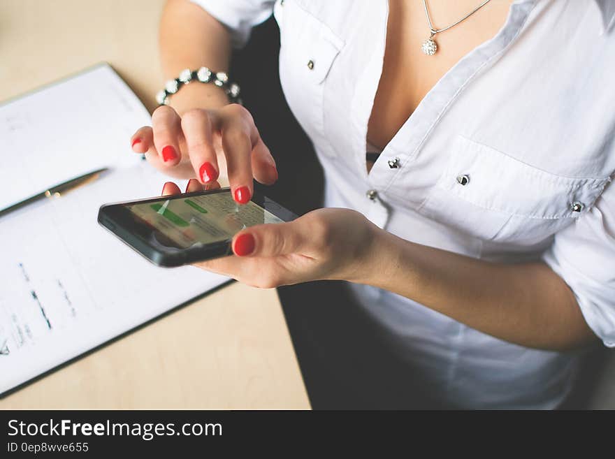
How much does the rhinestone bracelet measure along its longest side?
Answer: 64 mm.
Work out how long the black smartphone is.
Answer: 110 mm.
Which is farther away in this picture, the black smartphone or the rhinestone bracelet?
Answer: The rhinestone bracelet.
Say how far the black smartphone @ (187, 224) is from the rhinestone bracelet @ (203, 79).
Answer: 204 mm.
